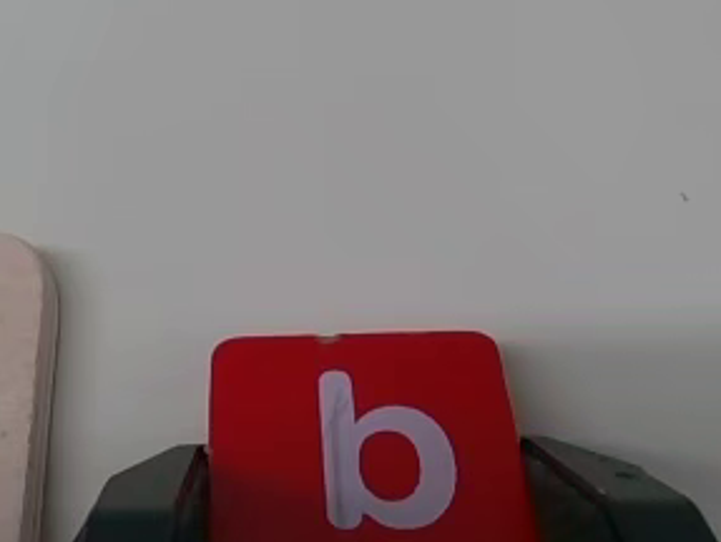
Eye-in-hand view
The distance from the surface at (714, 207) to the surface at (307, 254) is 53 mm.
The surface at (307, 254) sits 126 mm from the camera.
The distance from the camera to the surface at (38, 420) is 110 mm.
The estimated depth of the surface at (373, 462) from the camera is 94 mm.
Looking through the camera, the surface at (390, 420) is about 97 mm away.
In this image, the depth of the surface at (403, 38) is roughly 145 mm.
